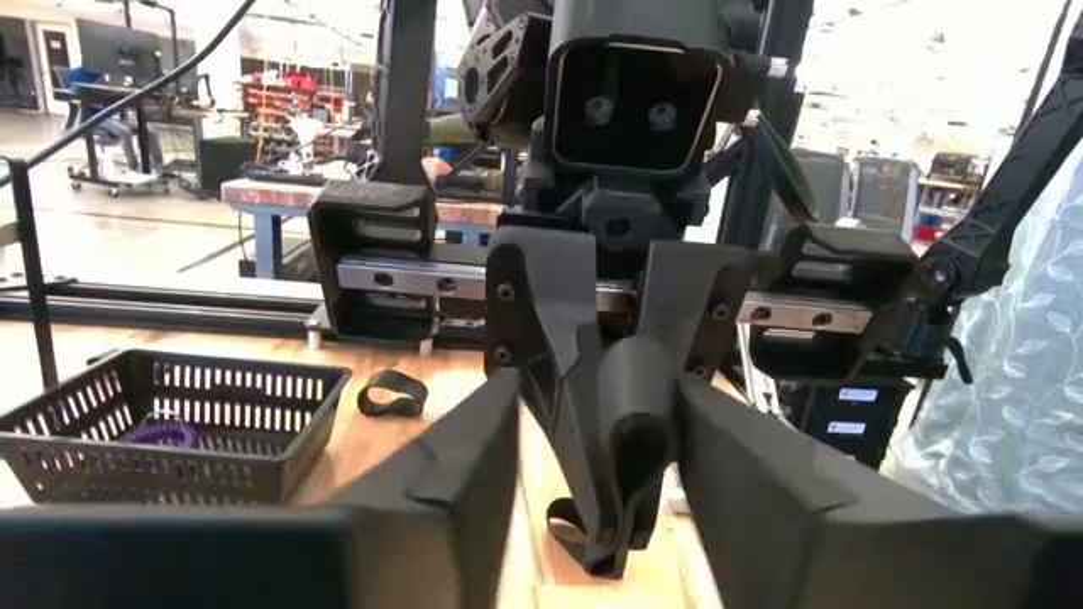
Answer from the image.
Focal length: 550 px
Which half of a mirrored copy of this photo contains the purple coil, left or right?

Right.

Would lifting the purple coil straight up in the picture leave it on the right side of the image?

No.

